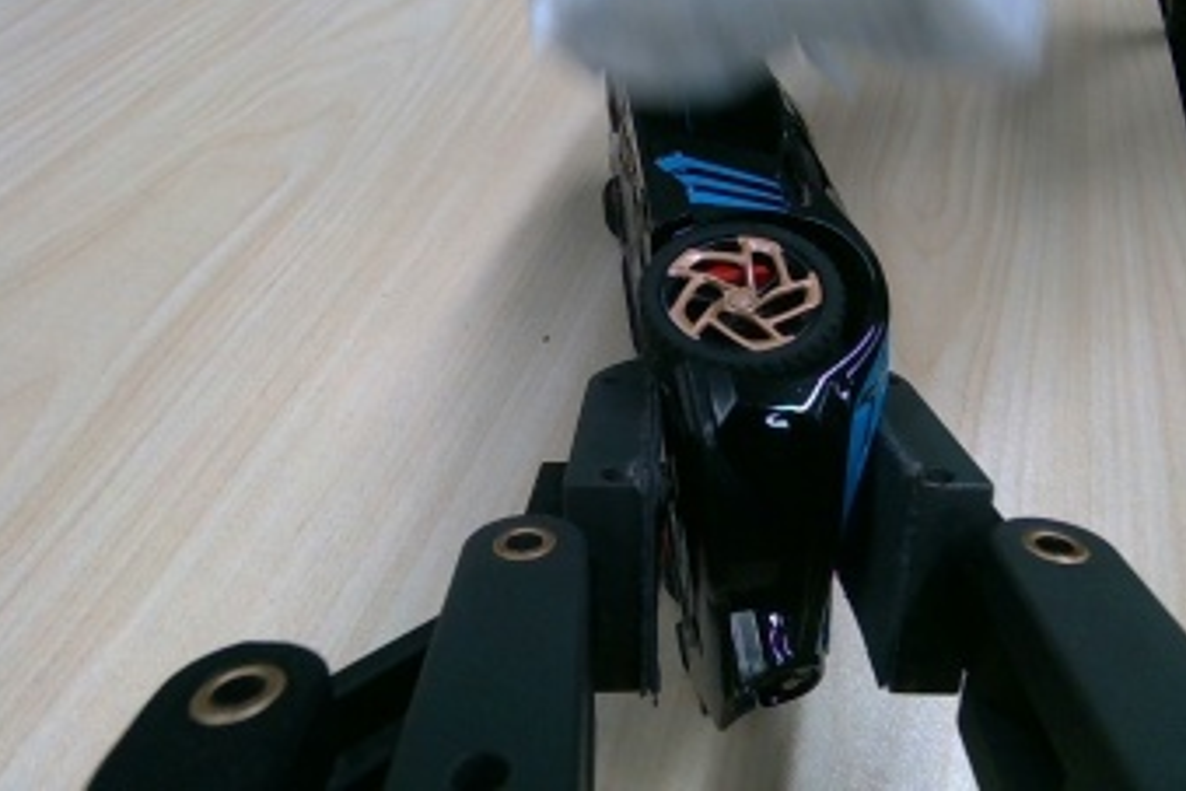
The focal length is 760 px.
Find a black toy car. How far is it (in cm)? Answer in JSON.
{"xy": [753, 288], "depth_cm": 8.3}
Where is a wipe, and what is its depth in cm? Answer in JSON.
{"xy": [673, 19], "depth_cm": 9.1}
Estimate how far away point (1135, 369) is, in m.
0.161
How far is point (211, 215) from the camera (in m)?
0.184
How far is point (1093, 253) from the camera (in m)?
0.184
